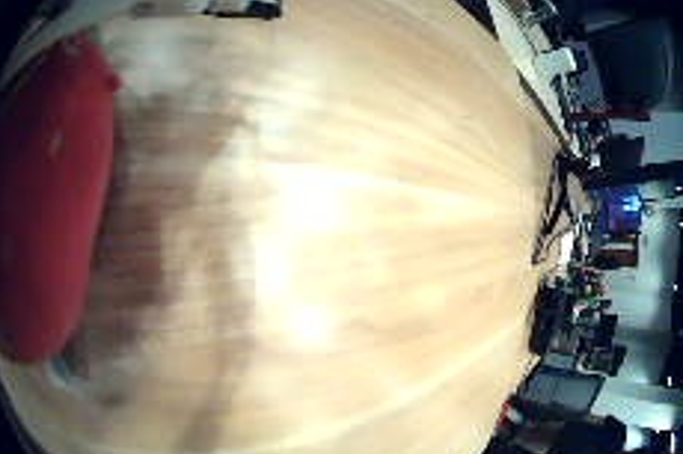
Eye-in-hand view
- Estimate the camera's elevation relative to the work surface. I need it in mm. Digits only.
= 109
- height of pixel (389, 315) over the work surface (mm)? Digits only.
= 0
